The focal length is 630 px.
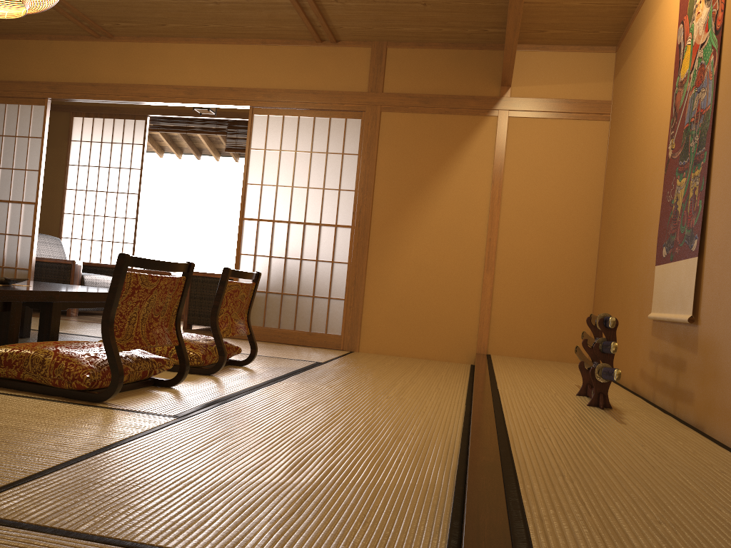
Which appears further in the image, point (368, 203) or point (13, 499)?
point (368, 203)

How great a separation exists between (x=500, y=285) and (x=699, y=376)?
251 cm

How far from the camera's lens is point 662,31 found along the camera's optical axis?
136 inches

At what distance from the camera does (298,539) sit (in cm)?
122

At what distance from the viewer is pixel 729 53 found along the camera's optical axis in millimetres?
2390

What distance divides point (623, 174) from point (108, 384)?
333 cm

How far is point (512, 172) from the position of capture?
16.0 ft

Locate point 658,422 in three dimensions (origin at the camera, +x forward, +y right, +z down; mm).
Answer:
(2427, 1124, 520)

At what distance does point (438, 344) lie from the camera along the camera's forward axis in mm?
4950

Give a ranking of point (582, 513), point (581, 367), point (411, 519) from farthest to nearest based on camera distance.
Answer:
1. point (581, 367)
2. point (411, 519)
3. point (582, 513)

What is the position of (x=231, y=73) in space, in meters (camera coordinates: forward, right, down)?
(5.31, -1.12, -1.79)

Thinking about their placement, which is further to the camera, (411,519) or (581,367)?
(581,367)

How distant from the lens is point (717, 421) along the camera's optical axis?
85.9 inches

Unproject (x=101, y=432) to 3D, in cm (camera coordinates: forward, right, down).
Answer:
(187, -78, 43)

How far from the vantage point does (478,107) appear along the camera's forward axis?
4922 mm

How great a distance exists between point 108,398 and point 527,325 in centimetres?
336

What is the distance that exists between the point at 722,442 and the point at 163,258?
12965mm

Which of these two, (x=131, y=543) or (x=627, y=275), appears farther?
(x=627, y=275)

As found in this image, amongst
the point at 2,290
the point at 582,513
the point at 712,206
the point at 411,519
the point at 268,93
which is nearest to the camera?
the point at 582,513

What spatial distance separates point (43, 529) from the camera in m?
1.16

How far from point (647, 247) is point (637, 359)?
59cm

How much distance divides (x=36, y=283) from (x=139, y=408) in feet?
6.26

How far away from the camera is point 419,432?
2.28 meters
